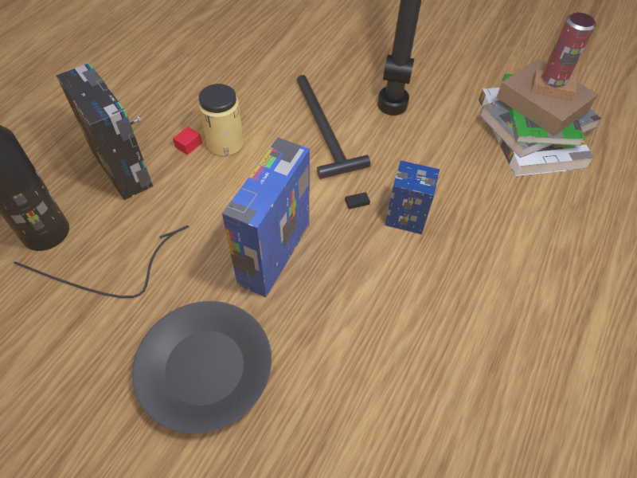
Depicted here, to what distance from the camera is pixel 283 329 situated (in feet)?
2.997

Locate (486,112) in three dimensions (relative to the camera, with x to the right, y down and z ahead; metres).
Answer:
(0.365, -0.274, 1.154)

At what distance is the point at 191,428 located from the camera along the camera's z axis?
797mm

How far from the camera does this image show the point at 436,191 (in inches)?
43.06

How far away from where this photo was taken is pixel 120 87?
4.119ft

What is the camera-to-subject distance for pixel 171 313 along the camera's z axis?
901 millimetres

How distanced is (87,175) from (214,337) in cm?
46.9

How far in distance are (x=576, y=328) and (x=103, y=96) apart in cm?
92.1

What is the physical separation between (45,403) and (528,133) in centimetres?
100.7

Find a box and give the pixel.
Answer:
(552, 91)

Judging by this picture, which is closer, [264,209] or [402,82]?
[264,209]

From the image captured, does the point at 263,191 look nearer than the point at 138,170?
Yes

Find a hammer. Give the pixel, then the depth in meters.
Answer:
(330, 138), 1.140 meters

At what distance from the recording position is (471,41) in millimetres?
1383

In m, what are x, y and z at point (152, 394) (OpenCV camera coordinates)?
(-0.259, 0.243, 0.831)

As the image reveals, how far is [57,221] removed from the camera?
0.976 meters

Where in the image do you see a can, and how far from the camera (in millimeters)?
(568, 48), 991 millimeters

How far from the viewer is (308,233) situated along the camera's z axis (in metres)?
1.028

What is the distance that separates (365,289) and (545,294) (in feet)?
1.073

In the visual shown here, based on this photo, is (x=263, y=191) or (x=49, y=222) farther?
(x=49, y=222)

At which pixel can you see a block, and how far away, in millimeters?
(357, 200), 1060 millimeters
